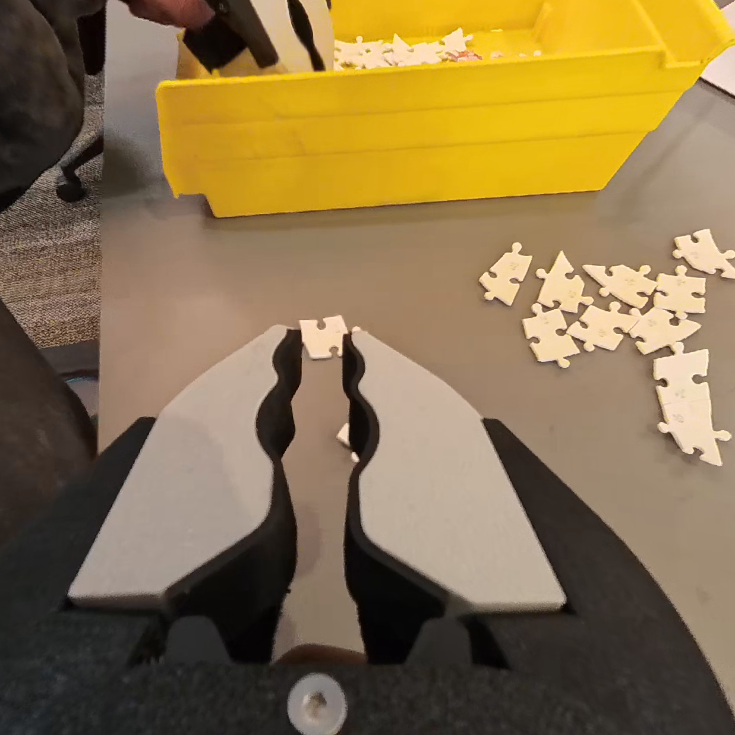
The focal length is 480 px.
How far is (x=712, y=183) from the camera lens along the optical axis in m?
0.352

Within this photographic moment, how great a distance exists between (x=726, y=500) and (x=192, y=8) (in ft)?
1.220

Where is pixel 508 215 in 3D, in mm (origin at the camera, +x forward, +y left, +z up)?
(331, -90, 100)

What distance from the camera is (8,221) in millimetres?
1160

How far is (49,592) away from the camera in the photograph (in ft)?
0.191

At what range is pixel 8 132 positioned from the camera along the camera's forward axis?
271mm

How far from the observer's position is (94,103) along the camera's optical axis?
136.8 centimetres

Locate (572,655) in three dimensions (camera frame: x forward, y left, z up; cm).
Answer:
(5.9, -2.4, -3.5)

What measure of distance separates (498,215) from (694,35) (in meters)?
0.124

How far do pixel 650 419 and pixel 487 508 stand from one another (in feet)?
0.761

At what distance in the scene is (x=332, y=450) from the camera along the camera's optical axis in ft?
0.825

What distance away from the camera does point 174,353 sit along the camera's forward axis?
0.890 ft

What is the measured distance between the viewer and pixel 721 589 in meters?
0.234

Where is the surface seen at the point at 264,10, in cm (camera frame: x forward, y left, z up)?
(24.9, 5.6, 18.6)

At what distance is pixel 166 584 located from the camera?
0.061 metres
